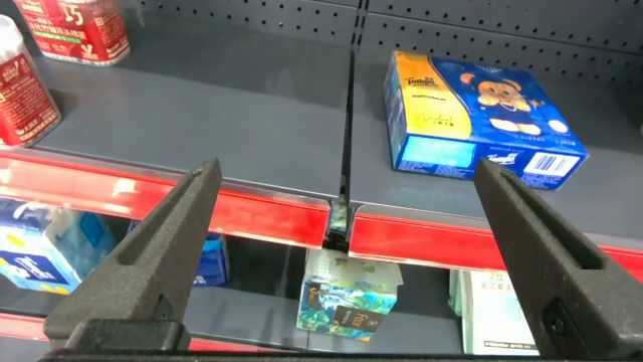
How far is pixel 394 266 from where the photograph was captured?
0.483 meters

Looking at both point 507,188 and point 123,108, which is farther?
point 123,108

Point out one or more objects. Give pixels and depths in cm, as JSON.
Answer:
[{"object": "shelf", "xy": [251, 120], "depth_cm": 33.8}, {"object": "blue tissue box", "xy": [482, 111], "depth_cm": 30.6}]

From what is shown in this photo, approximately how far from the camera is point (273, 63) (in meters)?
0.423

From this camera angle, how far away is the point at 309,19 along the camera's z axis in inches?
18.37

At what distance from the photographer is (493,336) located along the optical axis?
60.3 cm

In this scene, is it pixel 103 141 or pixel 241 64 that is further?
pixel 241 64

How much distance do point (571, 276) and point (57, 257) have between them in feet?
2.120

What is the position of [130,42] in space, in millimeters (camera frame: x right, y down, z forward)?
(-241, -176, 415)

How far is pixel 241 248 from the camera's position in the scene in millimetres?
715

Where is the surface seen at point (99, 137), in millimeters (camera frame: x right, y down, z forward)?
(-197, -40, 293)

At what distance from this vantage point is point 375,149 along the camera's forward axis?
332 mm

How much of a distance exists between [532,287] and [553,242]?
13 millimetres

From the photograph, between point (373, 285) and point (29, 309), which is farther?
point (29, 309)

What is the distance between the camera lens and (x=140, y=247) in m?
0.084

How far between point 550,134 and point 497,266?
0.419 ft

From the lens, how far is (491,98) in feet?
1.068

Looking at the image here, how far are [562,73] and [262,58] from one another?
1.444 ft
